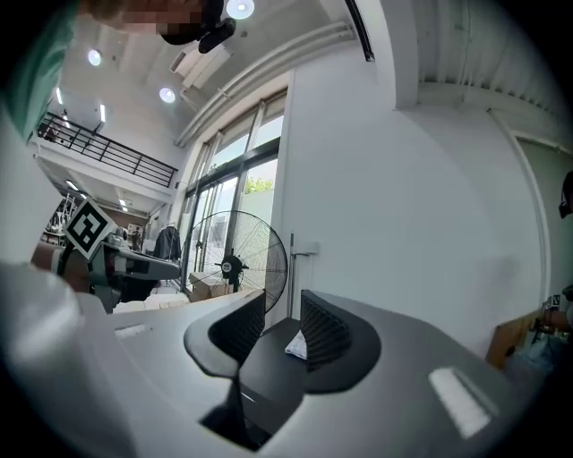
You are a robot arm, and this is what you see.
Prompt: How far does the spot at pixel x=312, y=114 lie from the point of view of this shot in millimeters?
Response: 1145 mm.

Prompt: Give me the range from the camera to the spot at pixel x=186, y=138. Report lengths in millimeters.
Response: 3280 mm.

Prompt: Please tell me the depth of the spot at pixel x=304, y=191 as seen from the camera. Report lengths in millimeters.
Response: 1012 mm.

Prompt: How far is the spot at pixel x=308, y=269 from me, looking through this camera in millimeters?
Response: 867 mm.

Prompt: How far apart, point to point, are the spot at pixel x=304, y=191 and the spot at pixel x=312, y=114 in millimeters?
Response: 882 mm.

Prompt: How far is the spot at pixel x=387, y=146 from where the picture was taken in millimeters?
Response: 736 mm.

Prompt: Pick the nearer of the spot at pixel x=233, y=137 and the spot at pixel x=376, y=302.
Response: The spot at pixel x=376, y=302.

